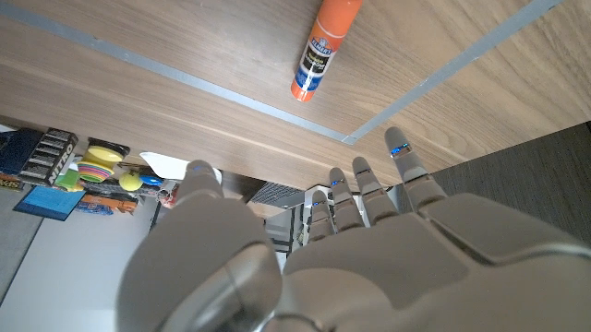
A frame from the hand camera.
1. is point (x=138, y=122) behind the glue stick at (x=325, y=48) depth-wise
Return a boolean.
true
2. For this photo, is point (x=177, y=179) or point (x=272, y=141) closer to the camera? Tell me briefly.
That would be point (x=272, y=141).
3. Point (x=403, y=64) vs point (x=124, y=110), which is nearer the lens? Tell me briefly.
Should be point (x=403, y=64).
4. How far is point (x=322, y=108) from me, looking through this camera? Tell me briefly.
It's roughly 0.284 m from the lens.
